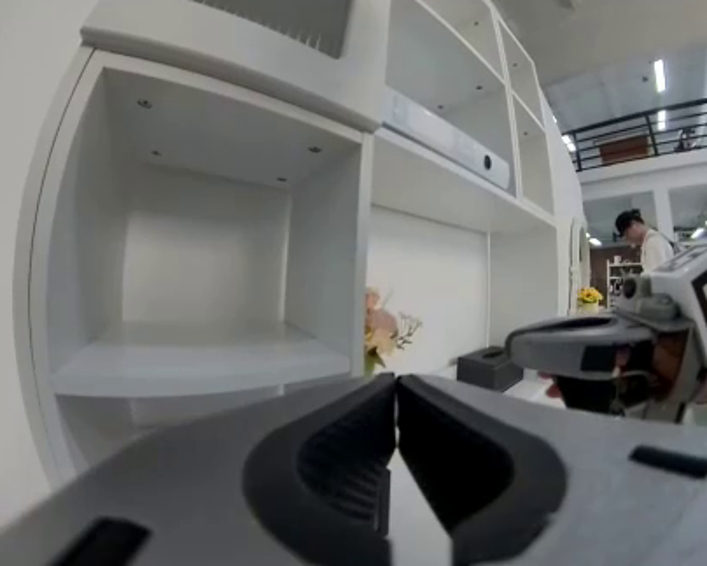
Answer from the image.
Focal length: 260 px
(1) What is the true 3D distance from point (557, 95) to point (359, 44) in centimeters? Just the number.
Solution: 598
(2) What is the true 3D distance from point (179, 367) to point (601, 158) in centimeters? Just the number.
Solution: 517
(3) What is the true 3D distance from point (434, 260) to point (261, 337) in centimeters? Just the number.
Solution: 50
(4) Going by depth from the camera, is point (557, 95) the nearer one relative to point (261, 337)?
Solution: no
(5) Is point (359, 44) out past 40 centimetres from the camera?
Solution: no
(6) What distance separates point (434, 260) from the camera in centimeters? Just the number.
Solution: 68
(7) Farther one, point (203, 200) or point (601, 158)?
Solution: point (601, 158)
